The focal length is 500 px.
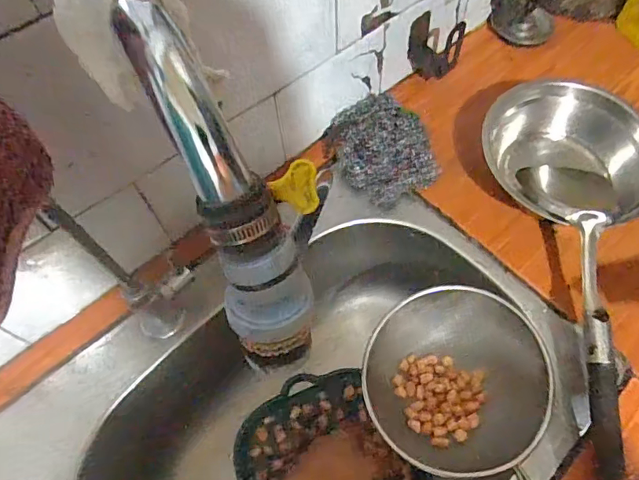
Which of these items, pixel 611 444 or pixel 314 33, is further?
pixel 314 33

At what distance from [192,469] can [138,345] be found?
174mm

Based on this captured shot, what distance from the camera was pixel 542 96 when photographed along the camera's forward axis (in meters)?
0.508

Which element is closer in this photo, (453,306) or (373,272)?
(453,306)

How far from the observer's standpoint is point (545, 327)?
0.470 meters

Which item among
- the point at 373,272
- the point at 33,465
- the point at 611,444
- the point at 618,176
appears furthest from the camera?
the point at 373,272

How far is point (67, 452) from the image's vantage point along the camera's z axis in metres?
0.441

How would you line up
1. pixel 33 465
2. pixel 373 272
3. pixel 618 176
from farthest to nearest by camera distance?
pixel 373 272 → pixel 618 176 → pixel 33 465

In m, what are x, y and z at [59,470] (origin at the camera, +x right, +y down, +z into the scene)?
(-0.213, 0.191, 0.436)

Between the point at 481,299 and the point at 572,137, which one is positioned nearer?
the point at 481,299

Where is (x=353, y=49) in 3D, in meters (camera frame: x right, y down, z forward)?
(0.037, -0.199, 0.523)

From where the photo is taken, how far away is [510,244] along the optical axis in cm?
51.1

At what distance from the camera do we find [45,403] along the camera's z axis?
461 mm

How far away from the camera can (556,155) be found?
0.553m

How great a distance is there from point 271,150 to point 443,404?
31.4 cm

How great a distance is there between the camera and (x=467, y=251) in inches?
20.21

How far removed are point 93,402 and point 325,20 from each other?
399mm

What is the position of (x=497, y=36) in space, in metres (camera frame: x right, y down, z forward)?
(0.247, -0.281, 0.667)

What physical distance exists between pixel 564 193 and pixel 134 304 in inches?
18.51

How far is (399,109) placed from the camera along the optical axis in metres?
0.543

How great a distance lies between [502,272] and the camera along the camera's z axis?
49.7cm

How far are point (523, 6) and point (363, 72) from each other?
281mm
